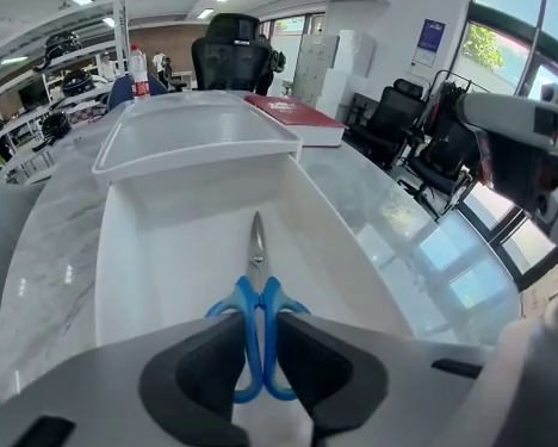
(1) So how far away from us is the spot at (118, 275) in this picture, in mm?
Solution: 88 mm
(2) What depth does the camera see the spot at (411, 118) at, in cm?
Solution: 162.8 cm
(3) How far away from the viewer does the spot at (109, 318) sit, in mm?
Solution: 63 mm
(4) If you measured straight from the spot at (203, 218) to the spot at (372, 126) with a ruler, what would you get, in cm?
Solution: 231.9 cm
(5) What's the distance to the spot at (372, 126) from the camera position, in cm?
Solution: 184.8 cm
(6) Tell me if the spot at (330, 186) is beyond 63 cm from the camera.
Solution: no
